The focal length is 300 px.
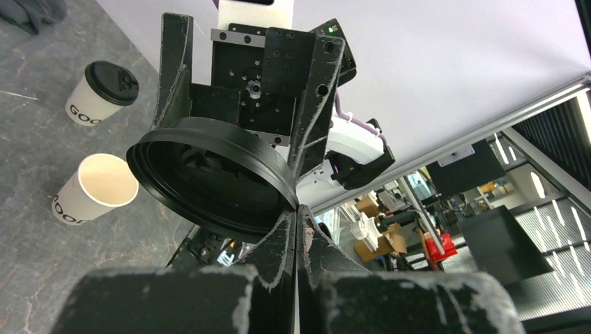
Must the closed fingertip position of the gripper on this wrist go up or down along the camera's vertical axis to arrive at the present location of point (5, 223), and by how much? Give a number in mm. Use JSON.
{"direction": "down", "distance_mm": 59}

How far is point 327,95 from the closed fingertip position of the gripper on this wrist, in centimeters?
10.1

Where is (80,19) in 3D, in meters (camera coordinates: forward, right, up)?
(0.692, -0.510, 0.345)

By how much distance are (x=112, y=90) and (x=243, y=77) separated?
38.8 centimetres

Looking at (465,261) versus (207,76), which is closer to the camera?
(207,76)

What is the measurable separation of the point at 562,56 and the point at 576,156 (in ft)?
13.459

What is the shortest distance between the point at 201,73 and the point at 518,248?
4.338 metres

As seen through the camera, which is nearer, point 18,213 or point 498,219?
point 18,213

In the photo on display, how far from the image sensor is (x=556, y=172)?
13.268 feet

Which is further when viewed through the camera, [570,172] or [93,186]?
[570,172]

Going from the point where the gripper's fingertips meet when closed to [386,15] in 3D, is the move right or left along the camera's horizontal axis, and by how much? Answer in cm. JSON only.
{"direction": "right", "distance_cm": 20.7}

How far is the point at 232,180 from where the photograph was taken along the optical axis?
15.5 centimetres

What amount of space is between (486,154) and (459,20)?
0.465 metres

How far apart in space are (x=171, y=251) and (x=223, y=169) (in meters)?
0.538

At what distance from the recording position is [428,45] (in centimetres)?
73.6

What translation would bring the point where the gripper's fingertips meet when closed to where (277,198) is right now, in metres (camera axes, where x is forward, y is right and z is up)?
(0.003, -0.010, 0.003)

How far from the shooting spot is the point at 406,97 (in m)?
0.808

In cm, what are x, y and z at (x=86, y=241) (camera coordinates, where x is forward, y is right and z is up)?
(48.6, -34.9, -12.1)

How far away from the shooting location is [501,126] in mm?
793

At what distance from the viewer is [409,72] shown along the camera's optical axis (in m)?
0.773

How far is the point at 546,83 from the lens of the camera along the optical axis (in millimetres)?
756

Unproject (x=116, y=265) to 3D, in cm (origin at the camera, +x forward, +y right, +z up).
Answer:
(50.7, -31.3, -16.6)

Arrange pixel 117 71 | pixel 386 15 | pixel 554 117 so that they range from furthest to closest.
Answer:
pixel 554 117, pixel 386 15, pixel 117 71

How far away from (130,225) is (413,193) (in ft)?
2.928

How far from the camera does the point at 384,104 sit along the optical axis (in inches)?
32.39

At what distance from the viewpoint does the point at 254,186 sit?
0.153m

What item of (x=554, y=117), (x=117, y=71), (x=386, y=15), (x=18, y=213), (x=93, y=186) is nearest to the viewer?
(x=18, y=213)
